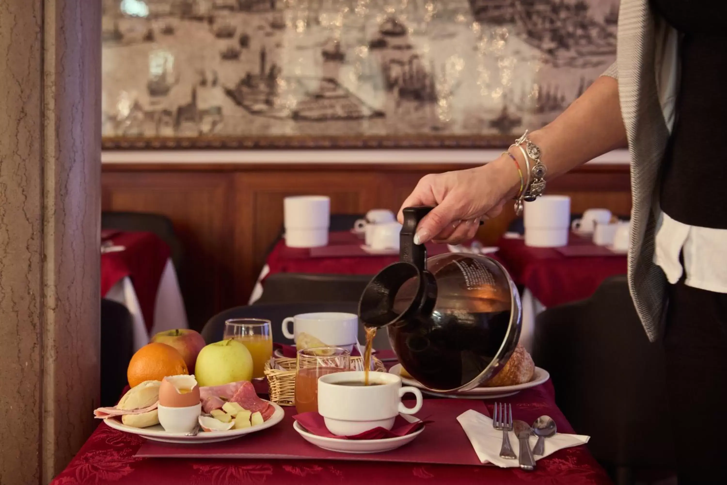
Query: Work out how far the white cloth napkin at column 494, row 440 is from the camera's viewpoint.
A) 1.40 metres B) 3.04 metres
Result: A
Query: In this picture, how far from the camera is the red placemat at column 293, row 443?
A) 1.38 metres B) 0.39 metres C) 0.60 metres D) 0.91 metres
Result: A
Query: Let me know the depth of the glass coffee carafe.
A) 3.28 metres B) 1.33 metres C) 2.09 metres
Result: B
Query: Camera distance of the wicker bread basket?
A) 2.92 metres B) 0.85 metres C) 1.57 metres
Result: C
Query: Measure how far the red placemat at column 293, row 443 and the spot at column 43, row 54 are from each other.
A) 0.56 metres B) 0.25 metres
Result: A
